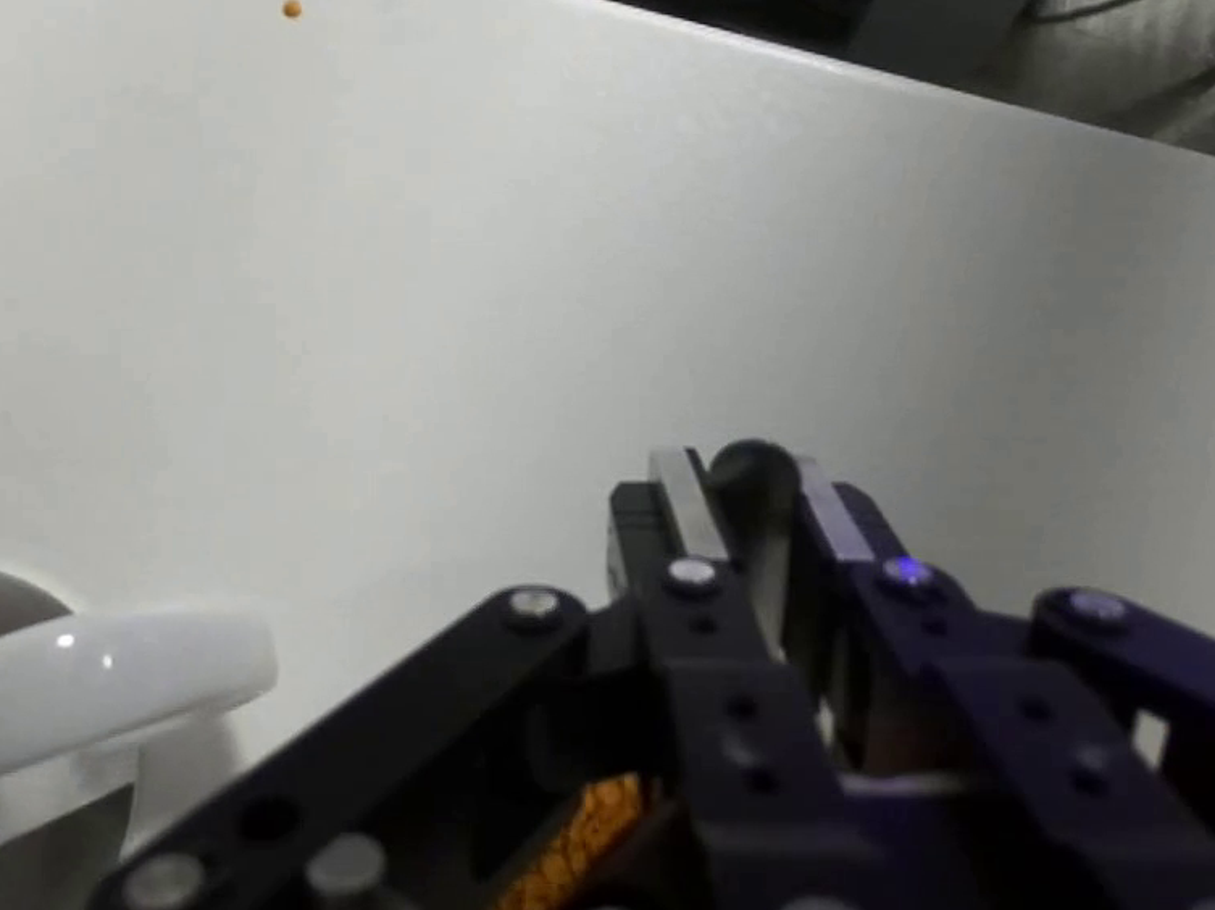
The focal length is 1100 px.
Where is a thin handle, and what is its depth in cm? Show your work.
Pixel: (86, 678)
Opposite edges: (67, 617), (106, 740)
Size in pixels = sqrt((106 - 67)**2 + (740 - 617)**2) = 129 px
Real size ~ 1.8 cm
Depth = focal length * real size / size in pixels = 1100 * 1.8 / 129 = 15.3 cm
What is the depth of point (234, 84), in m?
0.251
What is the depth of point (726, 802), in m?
0.082
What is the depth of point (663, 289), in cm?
23.8
